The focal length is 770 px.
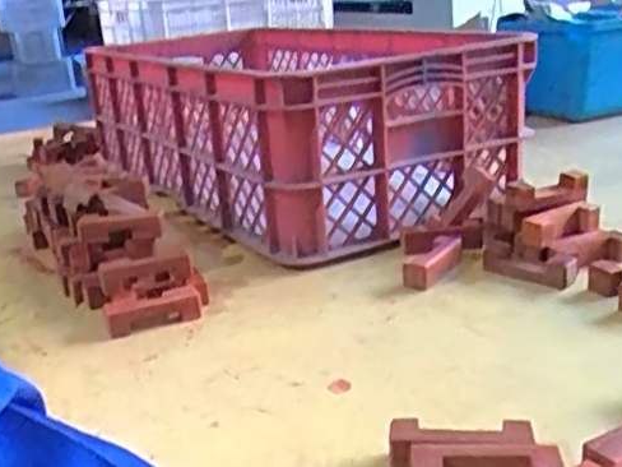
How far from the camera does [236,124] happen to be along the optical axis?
29.06 inches

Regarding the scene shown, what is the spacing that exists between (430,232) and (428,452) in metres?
0.34

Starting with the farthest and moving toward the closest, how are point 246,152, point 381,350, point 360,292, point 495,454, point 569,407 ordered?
point 246,152 > point 360,292 > point 381,350 > point 569,407 > point 495,454

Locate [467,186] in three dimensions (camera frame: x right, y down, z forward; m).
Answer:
(0.149, -0.044, 0.743)

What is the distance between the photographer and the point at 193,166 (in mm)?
868

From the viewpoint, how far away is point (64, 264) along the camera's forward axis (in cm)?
69.7

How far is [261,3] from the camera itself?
203.5 cm

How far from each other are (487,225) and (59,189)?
0.42 m

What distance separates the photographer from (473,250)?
73.3cm

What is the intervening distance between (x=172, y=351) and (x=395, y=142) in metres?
0.29

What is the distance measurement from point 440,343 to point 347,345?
0.221 ft

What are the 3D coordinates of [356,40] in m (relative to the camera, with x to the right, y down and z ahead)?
(0.060, -0.259, 1.036)

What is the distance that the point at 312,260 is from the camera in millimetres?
720

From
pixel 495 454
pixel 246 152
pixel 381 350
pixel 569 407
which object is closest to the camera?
pixel 495 454

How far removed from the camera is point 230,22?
1908 mm

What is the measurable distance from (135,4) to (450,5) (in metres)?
0.89

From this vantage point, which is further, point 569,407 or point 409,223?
point 409,223

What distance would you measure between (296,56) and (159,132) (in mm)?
323

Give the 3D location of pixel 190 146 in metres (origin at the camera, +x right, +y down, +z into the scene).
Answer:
(-0.135, -0.098, 0.859)

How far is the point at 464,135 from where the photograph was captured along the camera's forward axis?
772mm

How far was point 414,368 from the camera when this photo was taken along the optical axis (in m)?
0.53

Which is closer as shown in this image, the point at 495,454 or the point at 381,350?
the point at 495,454

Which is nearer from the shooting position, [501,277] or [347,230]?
[501,277]
